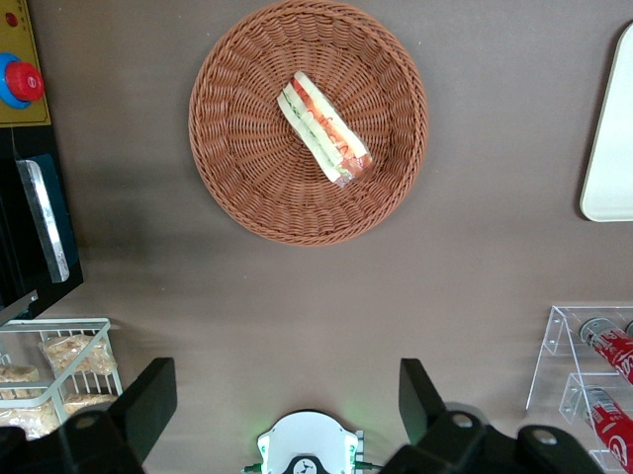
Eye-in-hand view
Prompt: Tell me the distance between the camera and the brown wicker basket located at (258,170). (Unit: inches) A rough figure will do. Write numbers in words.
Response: twenty-one inches

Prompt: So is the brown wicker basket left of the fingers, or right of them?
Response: left

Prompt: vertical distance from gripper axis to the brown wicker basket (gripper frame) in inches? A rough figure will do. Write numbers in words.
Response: up by four inches

